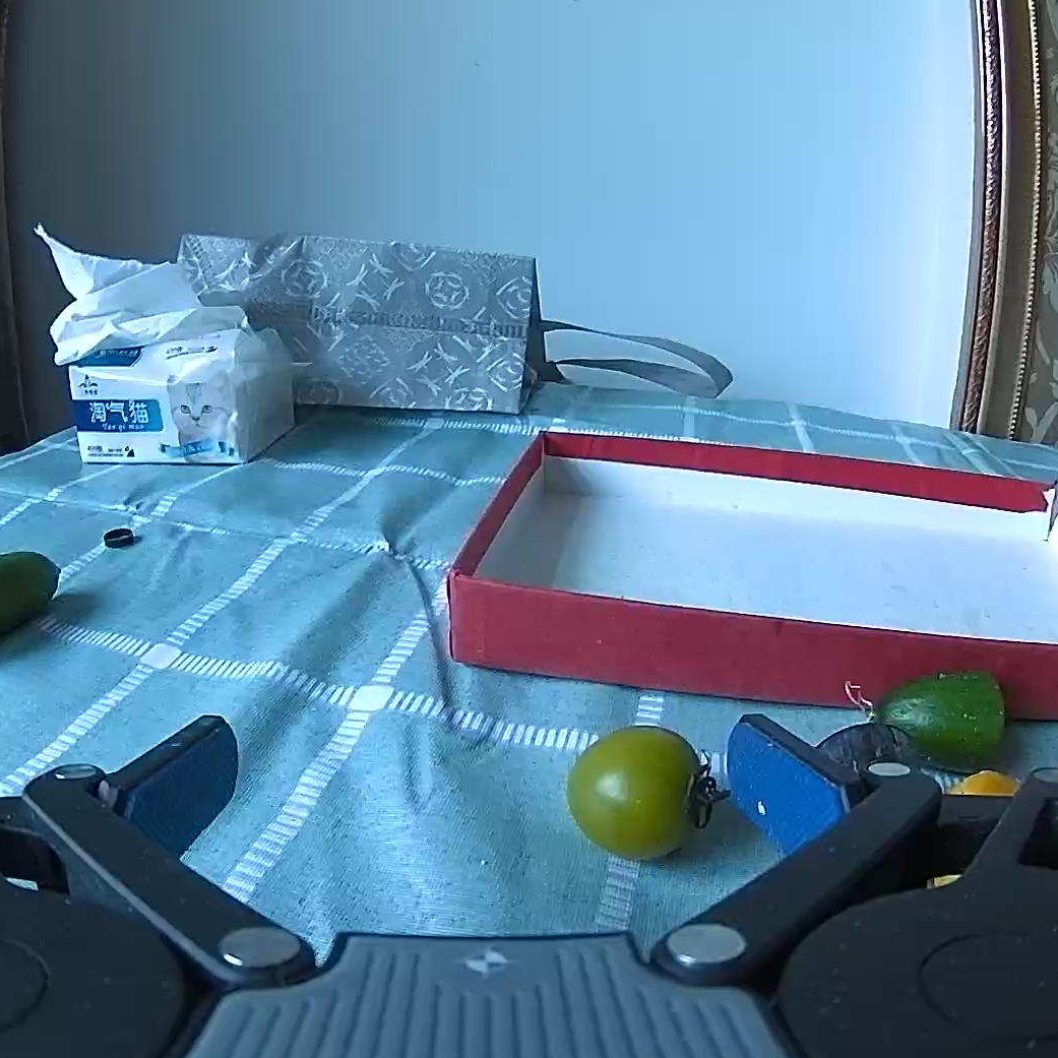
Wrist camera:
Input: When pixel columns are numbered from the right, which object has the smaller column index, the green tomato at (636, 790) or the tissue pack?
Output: the green tomato
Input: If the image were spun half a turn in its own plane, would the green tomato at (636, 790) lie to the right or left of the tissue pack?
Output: left
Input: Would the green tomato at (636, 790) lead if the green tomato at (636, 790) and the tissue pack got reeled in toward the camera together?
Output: yes
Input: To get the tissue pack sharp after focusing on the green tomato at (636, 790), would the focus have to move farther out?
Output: yes
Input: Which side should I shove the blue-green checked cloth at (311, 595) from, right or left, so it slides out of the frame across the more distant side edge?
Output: left
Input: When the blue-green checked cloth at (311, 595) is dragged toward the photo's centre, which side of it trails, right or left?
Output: left
